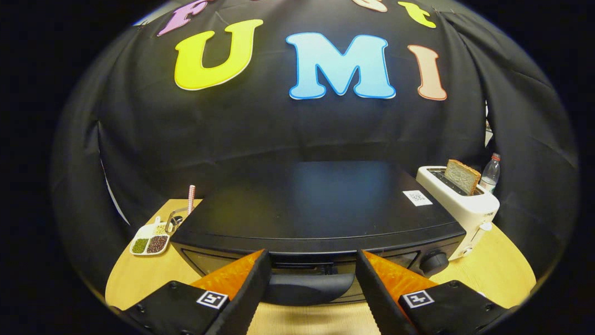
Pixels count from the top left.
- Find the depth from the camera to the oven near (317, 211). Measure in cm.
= 18.9
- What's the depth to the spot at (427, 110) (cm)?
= 55.7
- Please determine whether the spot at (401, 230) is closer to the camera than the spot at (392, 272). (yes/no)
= No
